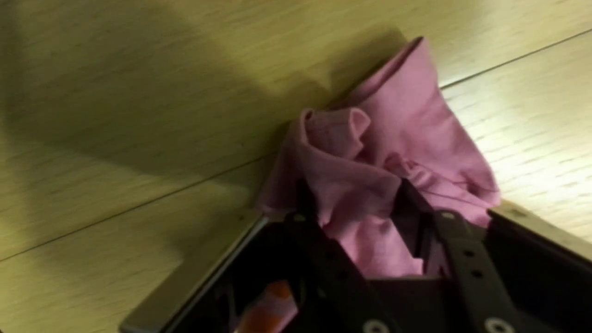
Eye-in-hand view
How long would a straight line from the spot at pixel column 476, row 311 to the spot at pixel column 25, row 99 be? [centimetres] 20.9 cm
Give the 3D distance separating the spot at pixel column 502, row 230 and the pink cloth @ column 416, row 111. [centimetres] 6.3 cm
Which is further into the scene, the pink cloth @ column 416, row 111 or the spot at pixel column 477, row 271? The pink cloth @ column 416, row 111
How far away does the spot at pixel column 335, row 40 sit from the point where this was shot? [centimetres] 15.9 cm
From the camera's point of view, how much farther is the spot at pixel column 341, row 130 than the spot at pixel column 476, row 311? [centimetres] 6.4 cm
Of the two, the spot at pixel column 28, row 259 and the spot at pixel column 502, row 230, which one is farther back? The spot at pixel column 28, row 259
